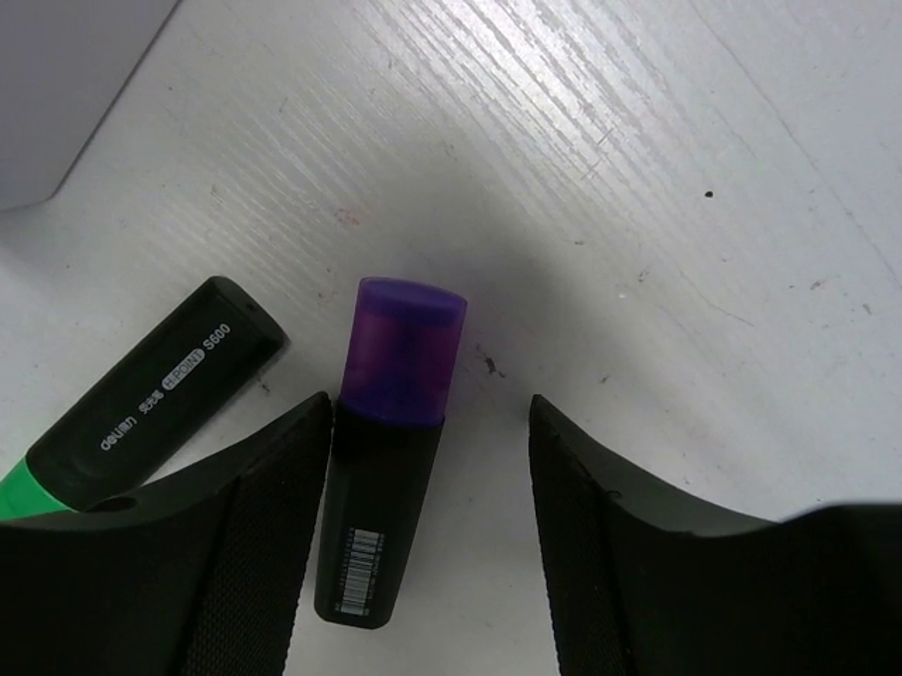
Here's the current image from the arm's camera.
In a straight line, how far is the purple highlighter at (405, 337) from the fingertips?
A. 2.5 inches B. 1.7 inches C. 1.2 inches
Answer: C
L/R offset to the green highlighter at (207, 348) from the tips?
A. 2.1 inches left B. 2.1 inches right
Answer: A
